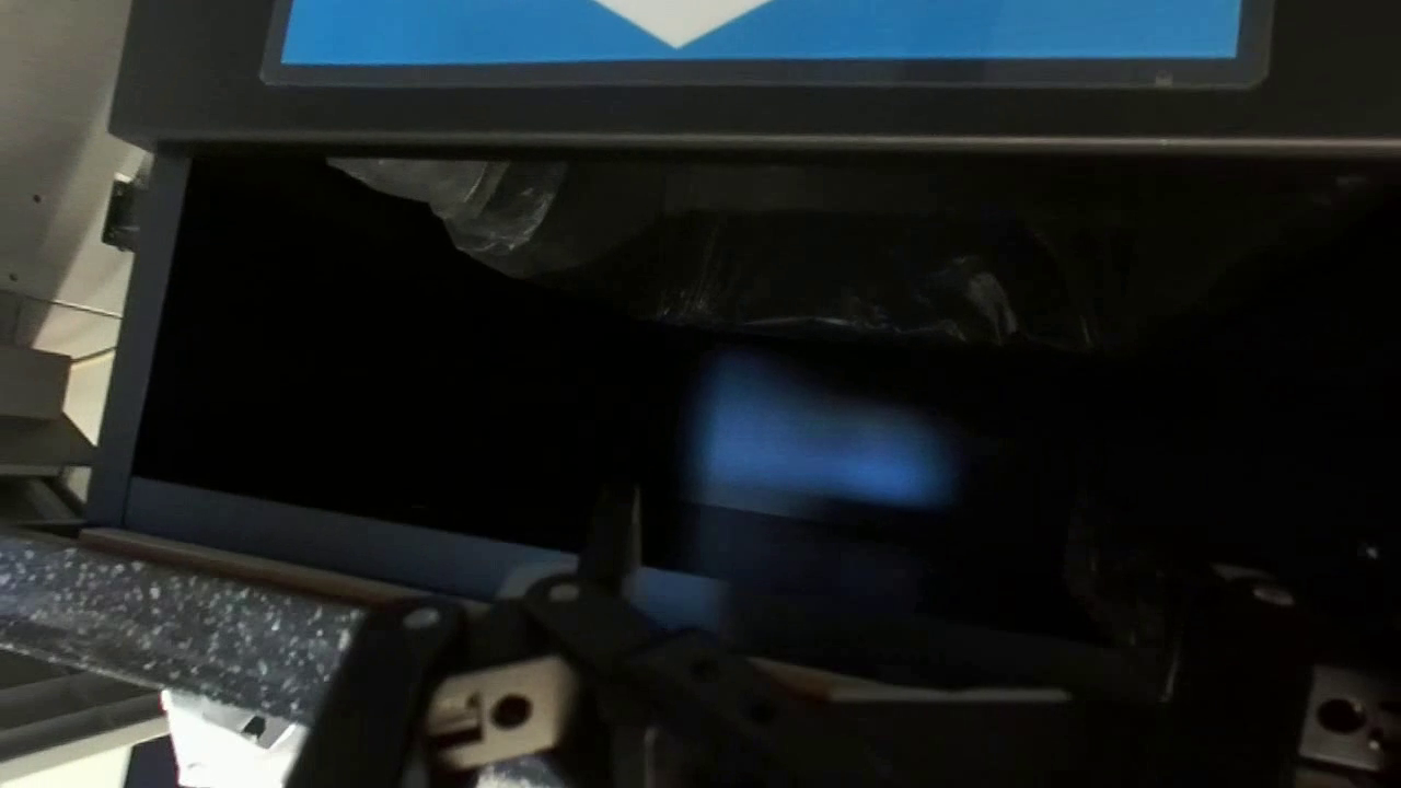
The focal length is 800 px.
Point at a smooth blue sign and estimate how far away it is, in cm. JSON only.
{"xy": [343, 31], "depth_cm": 26.1}
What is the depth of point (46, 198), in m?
0.582
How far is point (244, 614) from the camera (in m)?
0.230
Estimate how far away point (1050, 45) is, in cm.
20.2
